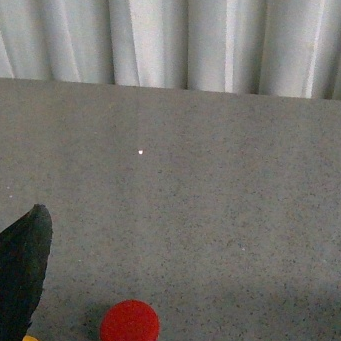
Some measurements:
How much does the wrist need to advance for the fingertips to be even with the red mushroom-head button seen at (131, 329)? 3.1 in
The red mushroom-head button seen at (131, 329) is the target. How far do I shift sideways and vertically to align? left 1.4 in and down 6.4 in
